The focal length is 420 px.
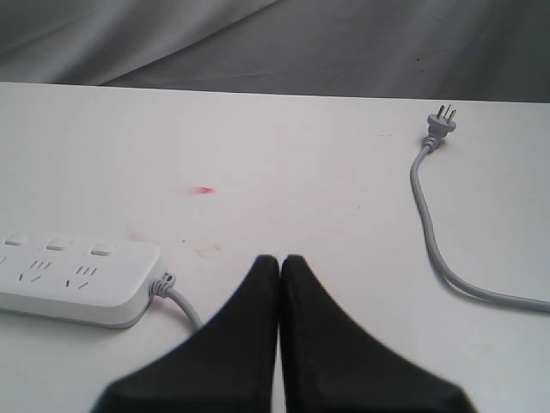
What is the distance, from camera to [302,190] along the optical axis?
18.13 inches

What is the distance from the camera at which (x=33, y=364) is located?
30.0 centimetres

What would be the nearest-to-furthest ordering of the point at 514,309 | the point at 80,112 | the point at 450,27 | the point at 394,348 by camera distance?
1. the point at 394,348
2. the point at 514,309
3. the point at 80,112
4. the point at 450,27

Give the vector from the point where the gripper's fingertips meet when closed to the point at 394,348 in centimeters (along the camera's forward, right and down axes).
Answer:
(17.8, 8.3, 7.8)

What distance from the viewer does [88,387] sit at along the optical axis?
284 mm

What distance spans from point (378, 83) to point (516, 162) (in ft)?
2.556

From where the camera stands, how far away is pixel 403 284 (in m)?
0.345

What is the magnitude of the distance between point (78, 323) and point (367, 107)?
476mm

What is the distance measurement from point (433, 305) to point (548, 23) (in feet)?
3.383

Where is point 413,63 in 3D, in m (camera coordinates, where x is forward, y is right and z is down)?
(1.165, 0.382, -0.341)

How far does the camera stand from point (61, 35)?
4.200ft

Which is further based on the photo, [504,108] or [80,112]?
[80,112]

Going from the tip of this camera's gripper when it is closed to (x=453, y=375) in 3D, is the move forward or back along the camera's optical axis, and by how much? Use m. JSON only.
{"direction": "forward", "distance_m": 0.160}

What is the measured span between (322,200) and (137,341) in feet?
0.734

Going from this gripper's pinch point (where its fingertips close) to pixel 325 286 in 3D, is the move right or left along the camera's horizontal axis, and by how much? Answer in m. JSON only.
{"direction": "right", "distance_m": 0.040}

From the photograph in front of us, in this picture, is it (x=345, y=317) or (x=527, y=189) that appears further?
(x=527, y=189)

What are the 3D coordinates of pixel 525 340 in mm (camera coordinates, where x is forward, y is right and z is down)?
(299, 176, 106)

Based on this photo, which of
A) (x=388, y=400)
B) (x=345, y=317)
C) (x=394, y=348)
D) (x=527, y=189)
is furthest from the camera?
(x=527, y=189)

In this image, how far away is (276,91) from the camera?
4.209 feet

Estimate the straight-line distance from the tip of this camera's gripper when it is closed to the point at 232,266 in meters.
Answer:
0.255

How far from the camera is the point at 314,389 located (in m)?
0.055

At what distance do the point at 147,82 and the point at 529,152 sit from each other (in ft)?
3.659

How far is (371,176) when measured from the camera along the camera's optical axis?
1.562ft

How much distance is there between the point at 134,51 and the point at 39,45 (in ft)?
1.013

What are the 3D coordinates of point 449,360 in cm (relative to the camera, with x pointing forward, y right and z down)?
(28.9, 11.8, 11.7)

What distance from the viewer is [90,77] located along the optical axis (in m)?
1.340

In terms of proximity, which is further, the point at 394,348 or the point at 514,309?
the point at 514,309
